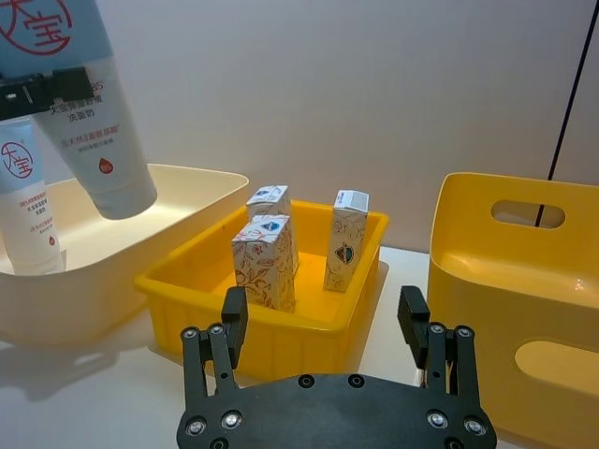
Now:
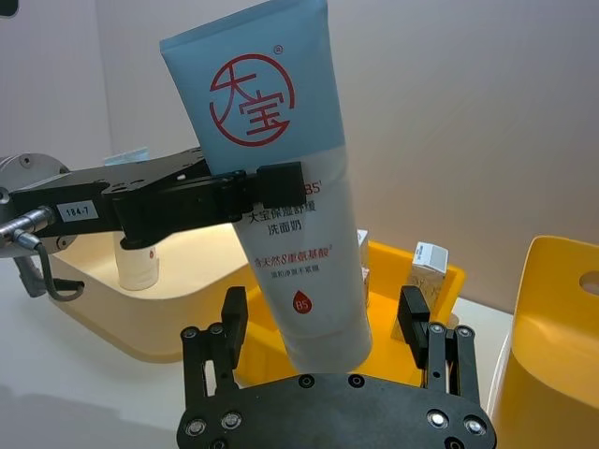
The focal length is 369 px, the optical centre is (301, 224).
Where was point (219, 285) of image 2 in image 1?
[129, 254]
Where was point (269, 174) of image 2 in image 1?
moved
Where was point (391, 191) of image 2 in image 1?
[310, 149]
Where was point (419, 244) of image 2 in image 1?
[340, 192]
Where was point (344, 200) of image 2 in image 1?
moved
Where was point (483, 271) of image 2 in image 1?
[406, 217]
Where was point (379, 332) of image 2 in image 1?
[311, 286]
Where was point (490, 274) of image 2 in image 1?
[413, 219]
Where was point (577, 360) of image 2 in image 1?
[495, 284]
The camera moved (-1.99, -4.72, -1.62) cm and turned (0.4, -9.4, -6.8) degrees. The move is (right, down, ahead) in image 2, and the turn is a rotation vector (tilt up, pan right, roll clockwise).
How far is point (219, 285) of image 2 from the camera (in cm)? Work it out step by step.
Match in image 1: (129, 254)
Lens distortion: small
Without the rotation = (129, 254) rotated by (-0.4, 9.4, 6.8) degrees = (196, 239)
Shift in y = 239 − 285 = -46 px
Pixels from centre = 239 − 224 = 15 px
Depth = (focal length × move down − pixels from centre × move ahead) / shift = (369 × (-4.72) − 15 × (-1.62)) / (-46) = (-1741.68 − (-24.3)) / (-46) = -1717.38 / (-46) = 37.3 cm
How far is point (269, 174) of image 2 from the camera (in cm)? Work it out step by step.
Match in image 1: it moved, so can't triangulate
Depth by eye ≈ 15.0 cm
